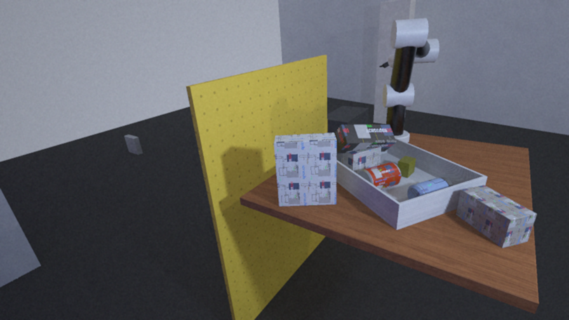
<question>I need the actual distance from the box located at (495, 216) to the block located at (406, 166), not the on-screen one. Measure in millimeters. Digits only.</question>
<answer>324</answer>
<question>Of the two, the box located at (495, 216) and pixel (434, 171), which is closest to the camera?</question>
<answer>box located at (495, 216)</answer>
<question>What is the true 3D distance from the can located at (382, 175) to pixel (354, 112) (millimeters)? Digits only.</question>
<answer>2047</answer>
<question>Give me the depth of the block located at (406, 166). Measure in millimeters. Digits only.</question>
<answer>960</answer>
<question>Let me check the distance from pixel (434, 171) to pixel (482, 215). Measure in millimeters. Digits only.</question>
<answer>285</answer>
<question>Pixel (324, 124) from pixel (516, 235), distance (millimeters)? Digits only.</question>
<answer>1055</answer>
<question>At what distance from the camera does the can located at (382, 175) appear (millimeters)? Digits only.</question>
<answer>877</answer>
<question>Is the camera more than 400 mm away from pixel (516, 235)?</question>
<answer>Yes.</answer>
